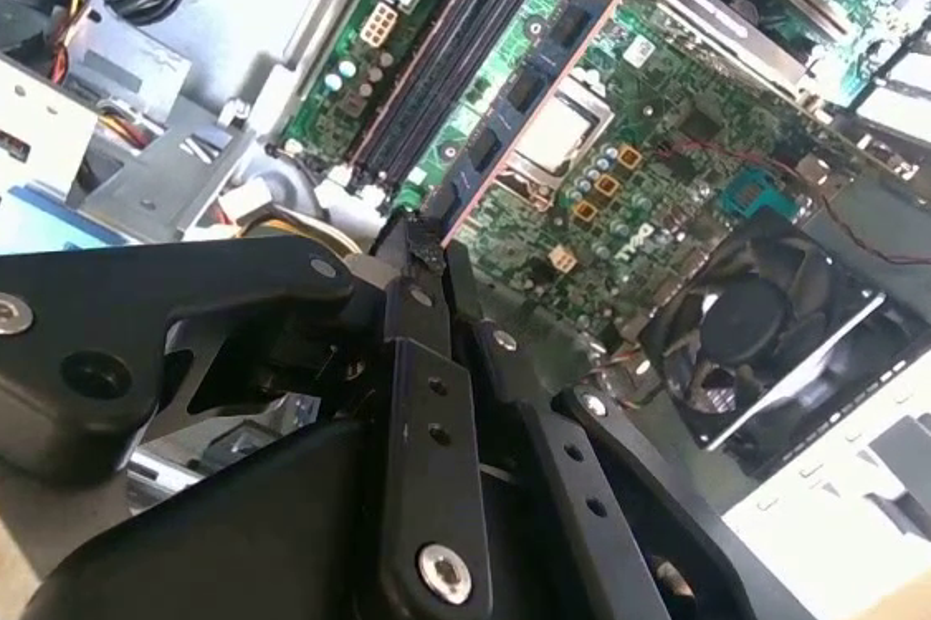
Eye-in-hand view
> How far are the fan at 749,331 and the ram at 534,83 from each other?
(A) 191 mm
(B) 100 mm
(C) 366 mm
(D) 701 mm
(A) 191 mm
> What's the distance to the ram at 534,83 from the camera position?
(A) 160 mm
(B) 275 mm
(A) 160 mm
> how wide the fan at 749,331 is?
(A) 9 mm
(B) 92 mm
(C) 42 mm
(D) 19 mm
(B) 92 mm
